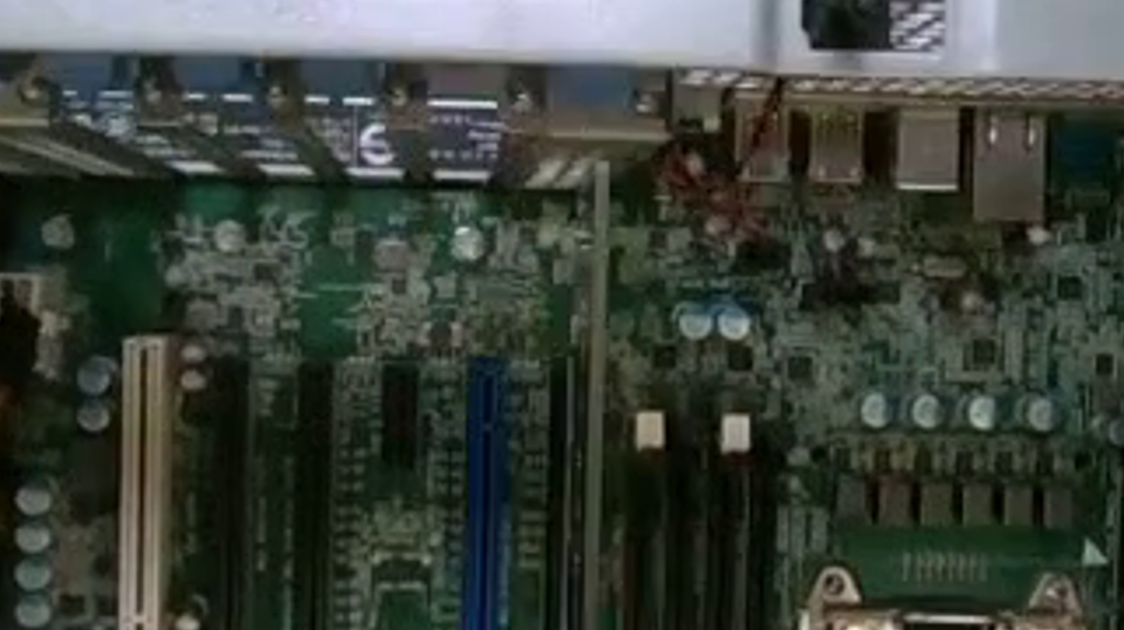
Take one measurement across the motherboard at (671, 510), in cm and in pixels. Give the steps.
Actual span: about 27.7 cm
Opposite edges: (8, 520), (1122, 504)
Apparent span = sqrt((1122 - 8)^2 + (520 - 504)^2) = 1114 px
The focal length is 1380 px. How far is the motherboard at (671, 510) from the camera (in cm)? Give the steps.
Distance from the camera = focal length * actual span / apparent span = 1380 * 27.7 / 1114 = 34.3 cm
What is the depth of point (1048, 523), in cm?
33.8
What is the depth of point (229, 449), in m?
0.337
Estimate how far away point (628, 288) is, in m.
0.342
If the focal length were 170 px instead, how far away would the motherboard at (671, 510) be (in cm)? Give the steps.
Distance from the camera = focal length * actual span / apparent span = 170 * 27.7 / 1114 = 4.2 cm
